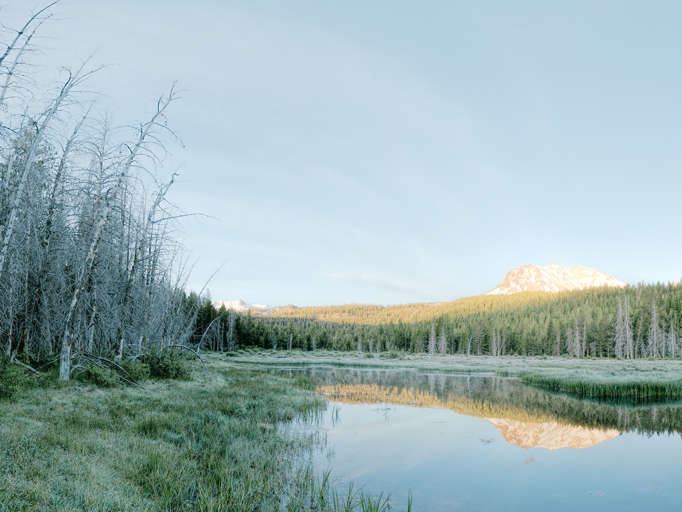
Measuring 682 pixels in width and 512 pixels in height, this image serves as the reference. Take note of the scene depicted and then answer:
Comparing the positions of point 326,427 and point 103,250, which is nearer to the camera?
point 326,427

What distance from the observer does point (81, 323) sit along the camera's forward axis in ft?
61.7

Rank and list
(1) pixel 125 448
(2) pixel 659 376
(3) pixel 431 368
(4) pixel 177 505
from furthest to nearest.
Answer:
(3) pixel 431 368 > (2) pixel 659 376 > (1) pixel 125 448 > (4) pixel 177 505

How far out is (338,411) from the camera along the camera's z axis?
17.2 meters

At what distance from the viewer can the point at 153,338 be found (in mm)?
34774

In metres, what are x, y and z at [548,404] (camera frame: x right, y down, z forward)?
(11.02, 7.89, 20.54)

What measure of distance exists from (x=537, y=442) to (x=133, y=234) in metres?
21.5

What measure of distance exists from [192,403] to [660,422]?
1916 centimetres

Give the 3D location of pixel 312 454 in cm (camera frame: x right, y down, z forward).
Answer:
(-73, 533, 1073)

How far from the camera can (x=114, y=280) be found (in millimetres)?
19850

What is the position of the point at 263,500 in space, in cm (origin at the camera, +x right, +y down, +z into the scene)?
(-134, 428, 703)

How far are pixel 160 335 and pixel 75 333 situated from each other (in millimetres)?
16280

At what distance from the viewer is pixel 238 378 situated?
25.4m

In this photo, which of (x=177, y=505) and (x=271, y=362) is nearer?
(x=177, y=505)

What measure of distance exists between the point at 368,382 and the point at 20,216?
25.0 metres

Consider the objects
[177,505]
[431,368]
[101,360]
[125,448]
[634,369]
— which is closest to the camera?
[177,505]

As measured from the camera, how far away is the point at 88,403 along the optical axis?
11.9 metres

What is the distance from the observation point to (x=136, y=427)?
33.6 feet

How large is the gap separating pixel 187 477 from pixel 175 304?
112 ft

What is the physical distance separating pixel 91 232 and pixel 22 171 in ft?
13.1

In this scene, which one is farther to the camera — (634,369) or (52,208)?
(634,369)

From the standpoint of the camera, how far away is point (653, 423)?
637 inches

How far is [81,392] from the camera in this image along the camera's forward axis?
13495 mm
